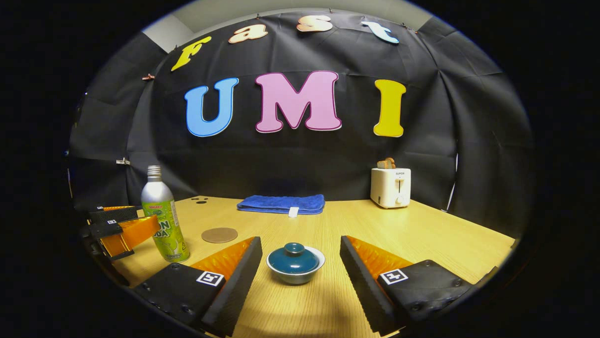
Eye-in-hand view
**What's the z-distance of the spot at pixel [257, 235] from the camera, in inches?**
approximately 14.8 in

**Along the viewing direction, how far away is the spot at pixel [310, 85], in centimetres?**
approximately 62.2 cm

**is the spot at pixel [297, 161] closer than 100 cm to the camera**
yes

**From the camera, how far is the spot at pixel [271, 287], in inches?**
approximately 6.6 in

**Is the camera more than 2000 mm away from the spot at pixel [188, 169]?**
no

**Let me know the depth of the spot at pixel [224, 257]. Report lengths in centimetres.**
approximately 9.7 cm

